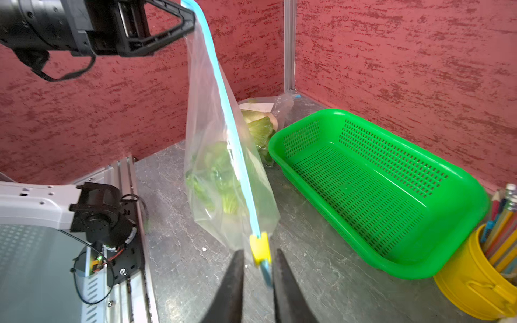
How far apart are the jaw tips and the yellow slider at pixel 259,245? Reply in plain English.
From the end effector fingertips to the yellow slider at pixel 259,245 it is 0.3 inches.
